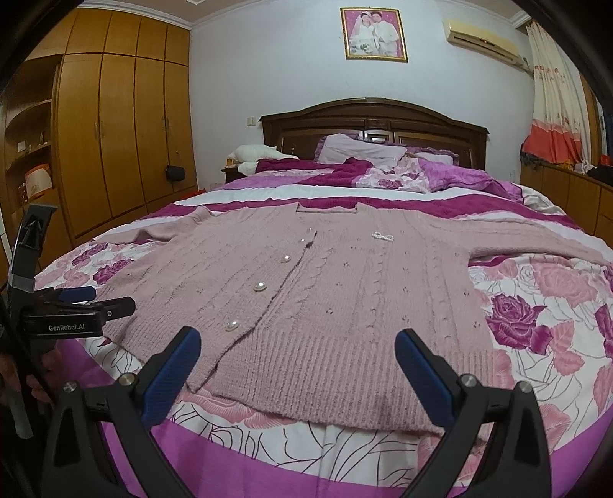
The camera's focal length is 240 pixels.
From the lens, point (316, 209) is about 54.0cm away.
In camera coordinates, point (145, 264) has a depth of 30.8cm.
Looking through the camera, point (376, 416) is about 11.1cm away.
